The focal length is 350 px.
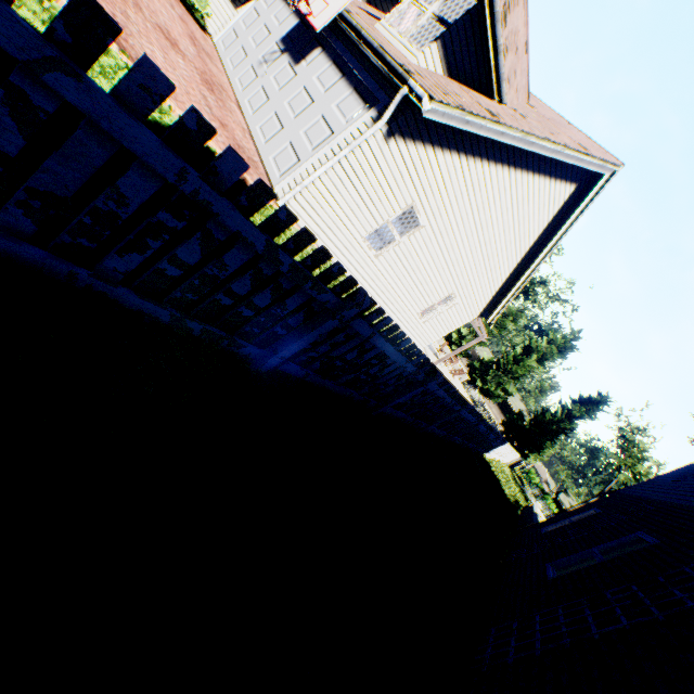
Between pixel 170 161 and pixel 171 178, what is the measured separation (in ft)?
0.26

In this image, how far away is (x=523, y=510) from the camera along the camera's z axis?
18.5 meters

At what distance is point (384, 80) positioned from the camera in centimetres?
727

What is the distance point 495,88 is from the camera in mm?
8008

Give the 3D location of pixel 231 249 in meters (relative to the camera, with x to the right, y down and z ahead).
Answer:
(-0.68, -0.57, 2.03)

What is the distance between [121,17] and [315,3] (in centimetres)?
532

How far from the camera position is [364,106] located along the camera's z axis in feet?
24.2

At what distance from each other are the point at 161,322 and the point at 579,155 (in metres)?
10.4

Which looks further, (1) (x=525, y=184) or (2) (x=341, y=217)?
(1) (x=525, y=184)

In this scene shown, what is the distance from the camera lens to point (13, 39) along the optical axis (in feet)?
3.49

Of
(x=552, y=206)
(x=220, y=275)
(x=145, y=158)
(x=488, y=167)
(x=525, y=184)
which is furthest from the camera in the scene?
(x=552, y=206)

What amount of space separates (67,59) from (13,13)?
0.14 metres

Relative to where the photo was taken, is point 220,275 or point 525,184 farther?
point 525,184

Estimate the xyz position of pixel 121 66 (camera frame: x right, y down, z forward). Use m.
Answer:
(-2.85, -3.55, 4.39)

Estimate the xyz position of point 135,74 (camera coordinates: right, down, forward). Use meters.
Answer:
(-0.77, -0.99, 1.26)

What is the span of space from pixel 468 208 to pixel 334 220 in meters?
3.91

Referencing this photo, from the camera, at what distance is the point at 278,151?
8.30 meters

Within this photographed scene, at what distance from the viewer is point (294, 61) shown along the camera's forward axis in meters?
9.26

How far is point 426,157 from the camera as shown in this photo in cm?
767

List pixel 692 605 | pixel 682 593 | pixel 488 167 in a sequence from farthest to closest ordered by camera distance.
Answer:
pixel 488 167, pixel 682 593, pixel 692 605

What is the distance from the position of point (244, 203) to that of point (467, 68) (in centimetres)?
883

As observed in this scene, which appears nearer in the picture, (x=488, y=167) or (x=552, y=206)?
(x=488, y=167)

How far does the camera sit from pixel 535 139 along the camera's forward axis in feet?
25.1
